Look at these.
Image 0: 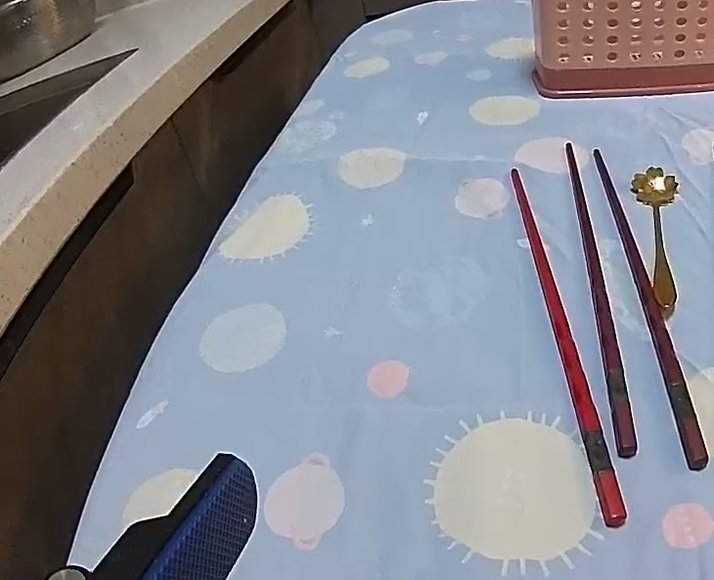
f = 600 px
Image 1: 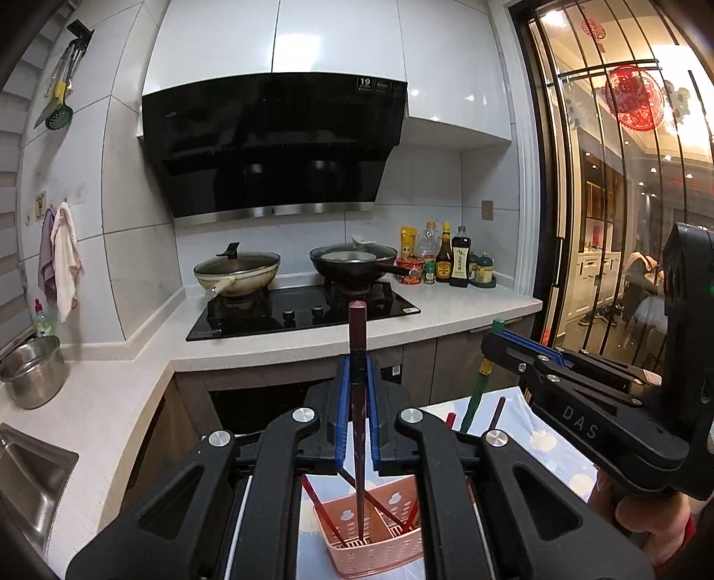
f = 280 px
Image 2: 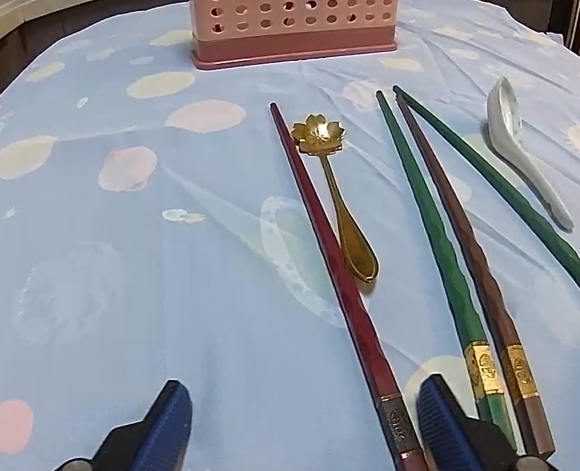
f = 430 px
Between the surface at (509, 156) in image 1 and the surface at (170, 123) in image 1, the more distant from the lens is the surface at (509, 156) in image 1.
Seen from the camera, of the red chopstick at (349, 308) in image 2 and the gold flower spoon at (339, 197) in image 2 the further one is the gold flower spoon.
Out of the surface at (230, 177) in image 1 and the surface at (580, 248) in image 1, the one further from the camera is the surface at (580, 248) in image 1.
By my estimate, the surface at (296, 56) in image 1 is 0.63 m from the camera.
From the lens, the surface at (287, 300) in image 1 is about 1.02 m away.
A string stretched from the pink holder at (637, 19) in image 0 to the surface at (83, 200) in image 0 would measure 0.44 m.
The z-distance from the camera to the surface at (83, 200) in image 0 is 0.42 m.
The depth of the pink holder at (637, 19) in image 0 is 0.38 m.
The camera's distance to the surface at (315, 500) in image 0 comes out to 0.23 m.
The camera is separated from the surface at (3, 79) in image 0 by 0.82 m.
